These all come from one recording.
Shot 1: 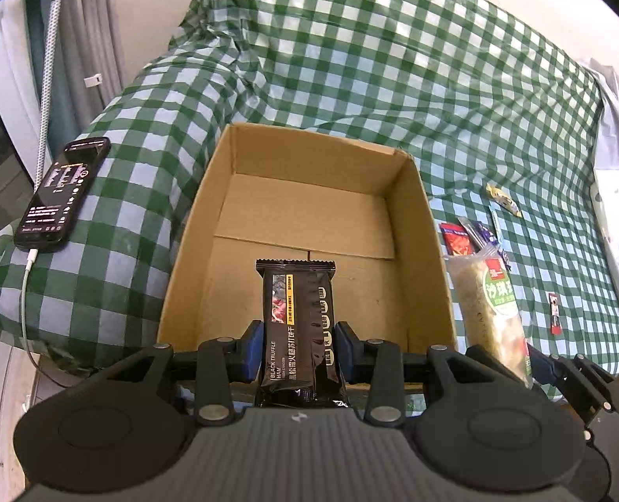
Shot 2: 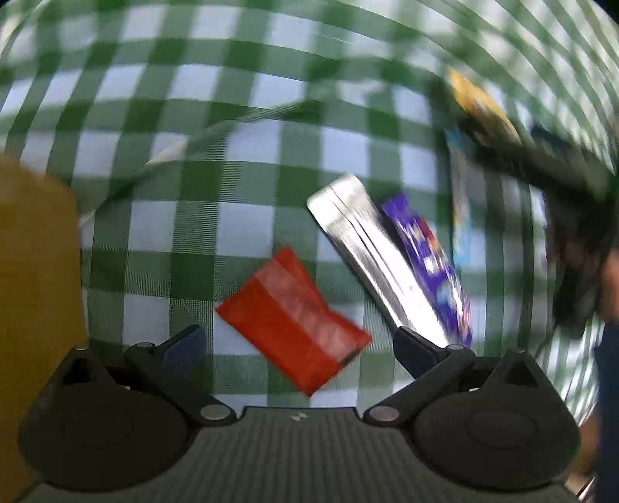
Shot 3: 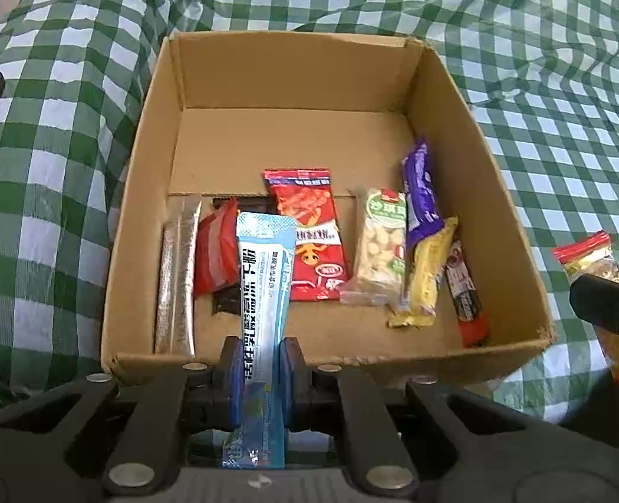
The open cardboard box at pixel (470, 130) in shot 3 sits 35.4 centimetres from the camera.
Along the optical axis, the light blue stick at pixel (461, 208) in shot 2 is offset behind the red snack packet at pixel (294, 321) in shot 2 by 3.3 centimetres.
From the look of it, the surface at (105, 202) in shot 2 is 13.9 centimetres from the camera.
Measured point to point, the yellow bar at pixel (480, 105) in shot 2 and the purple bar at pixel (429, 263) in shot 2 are 14.2 centimetres apart.
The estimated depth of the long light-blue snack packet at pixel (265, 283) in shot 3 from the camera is 15.4 centimetres.
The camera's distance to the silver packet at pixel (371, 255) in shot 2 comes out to 17.0 centimetres.
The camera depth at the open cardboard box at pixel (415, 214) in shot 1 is 37.9 centimetres.
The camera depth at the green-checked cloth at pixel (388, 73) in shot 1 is 54.9 centimetres.
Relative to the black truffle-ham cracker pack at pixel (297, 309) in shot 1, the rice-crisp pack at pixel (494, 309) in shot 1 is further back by 2.7 centimetres.
